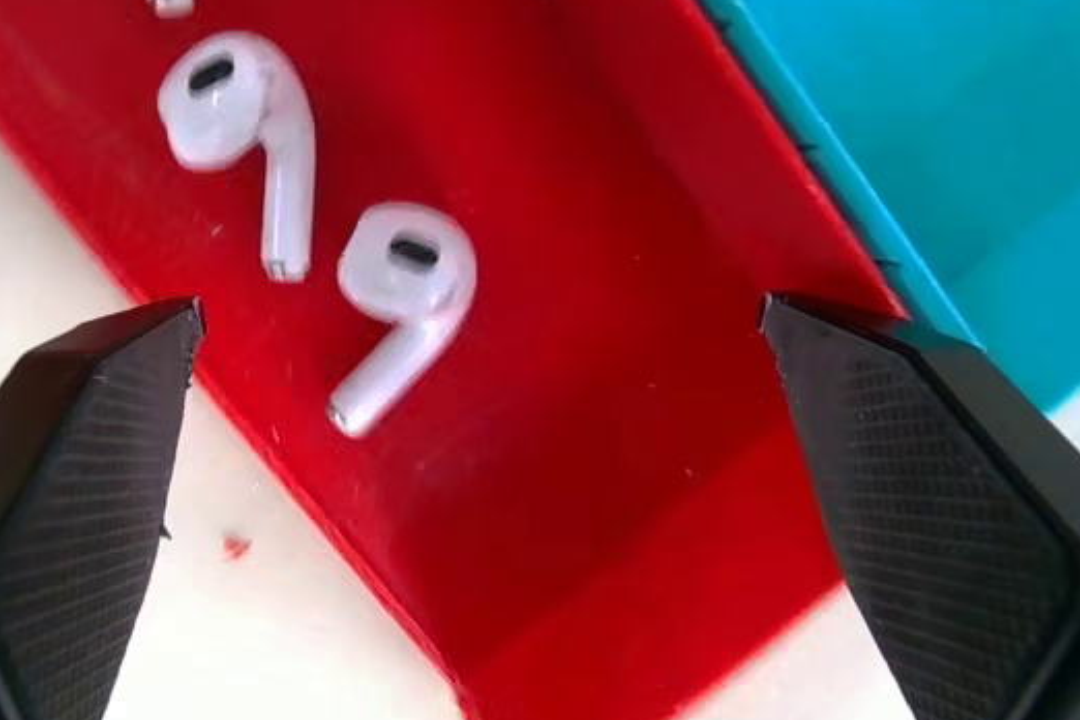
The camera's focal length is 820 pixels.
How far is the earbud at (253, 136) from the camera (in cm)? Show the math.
Physical span: about 3.8 cm
Opposite edges: (187, 52), (312, 209)
Apparent span = sqrt((312 - 187)^2 + (209 - 52)^2) = 201 px
Depth = focal length * physical span / apparent span = 820 * 3.8 / 201 = 15.5 cm
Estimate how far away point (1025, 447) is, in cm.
6.3
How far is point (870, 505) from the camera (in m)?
0.08
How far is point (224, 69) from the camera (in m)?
0.15
